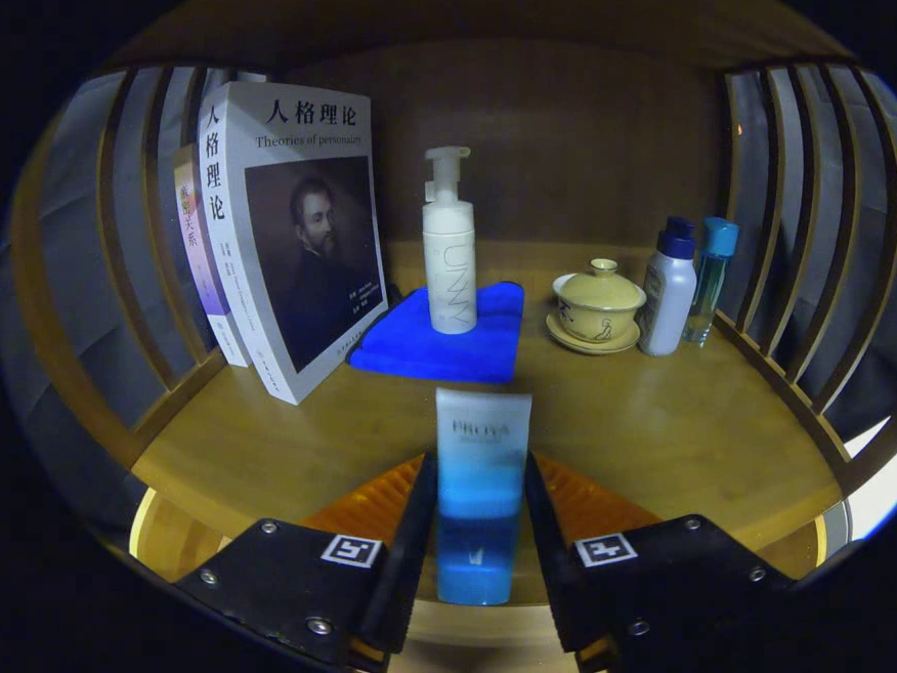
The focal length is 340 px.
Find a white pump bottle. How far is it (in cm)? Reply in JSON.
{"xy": [449, 213], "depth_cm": 24.8}
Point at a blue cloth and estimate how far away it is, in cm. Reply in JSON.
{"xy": [402, 348], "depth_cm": 26.5}
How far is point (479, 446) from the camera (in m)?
0.128
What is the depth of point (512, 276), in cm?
38.8
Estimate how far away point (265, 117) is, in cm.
14.3
